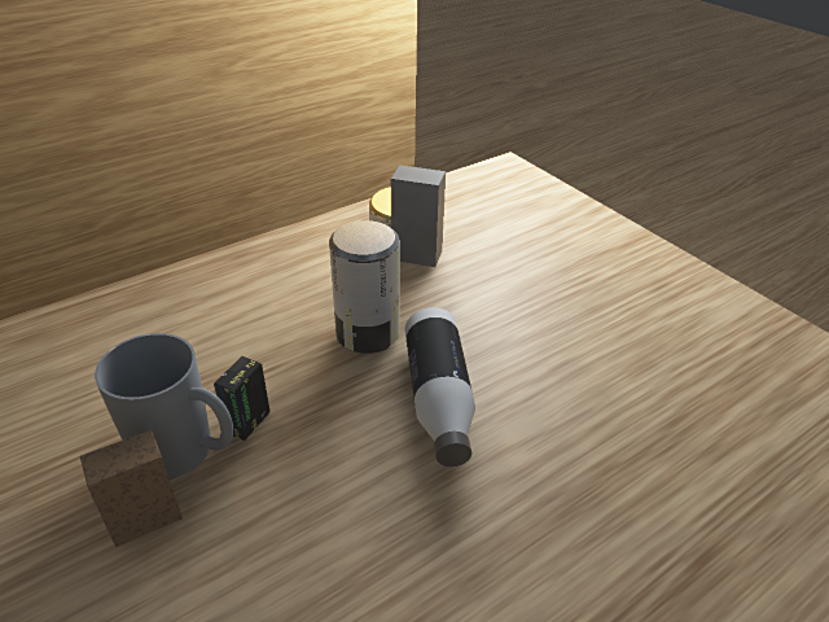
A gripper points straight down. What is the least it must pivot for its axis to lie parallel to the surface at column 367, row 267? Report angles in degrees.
1
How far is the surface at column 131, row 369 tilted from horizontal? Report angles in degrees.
88
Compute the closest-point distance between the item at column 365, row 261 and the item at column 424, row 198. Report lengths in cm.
10.4
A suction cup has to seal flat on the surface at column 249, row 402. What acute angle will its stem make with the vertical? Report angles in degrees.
90
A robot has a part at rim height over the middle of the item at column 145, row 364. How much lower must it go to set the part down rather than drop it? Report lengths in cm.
9.5
